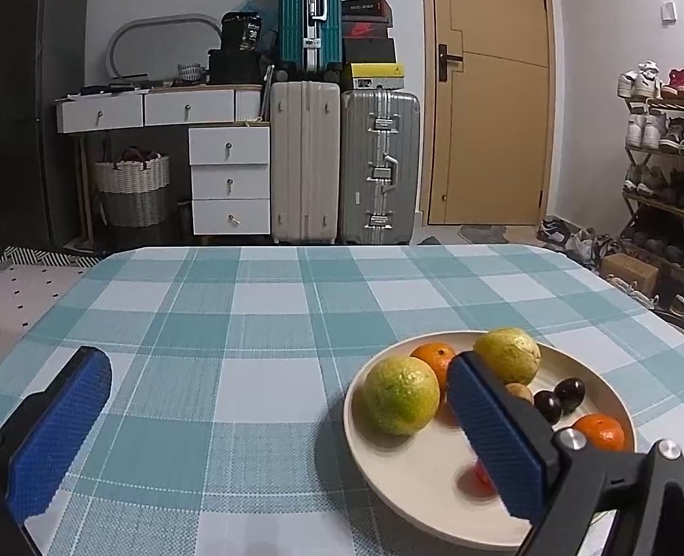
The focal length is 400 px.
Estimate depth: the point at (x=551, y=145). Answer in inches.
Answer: Its depth is about 90.0 inches.
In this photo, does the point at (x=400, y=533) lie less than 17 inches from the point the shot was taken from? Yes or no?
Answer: Yes.
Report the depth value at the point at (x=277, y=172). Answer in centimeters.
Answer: That's 163.7 centimeters.
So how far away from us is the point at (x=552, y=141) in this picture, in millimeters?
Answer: About 2278 millimeters from the camera.
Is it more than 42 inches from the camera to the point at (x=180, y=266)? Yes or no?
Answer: No.
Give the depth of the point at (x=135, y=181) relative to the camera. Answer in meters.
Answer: The camera is 1.514 meters from the point at (x=135, y=181).
